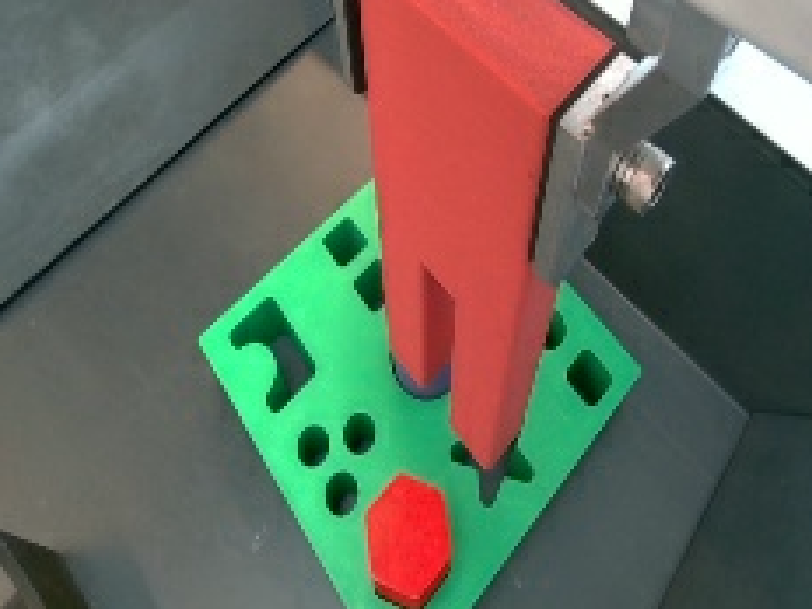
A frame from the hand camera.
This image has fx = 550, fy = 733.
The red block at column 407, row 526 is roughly 1.7 inches across.
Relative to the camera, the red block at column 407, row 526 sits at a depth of 11.8 inches.
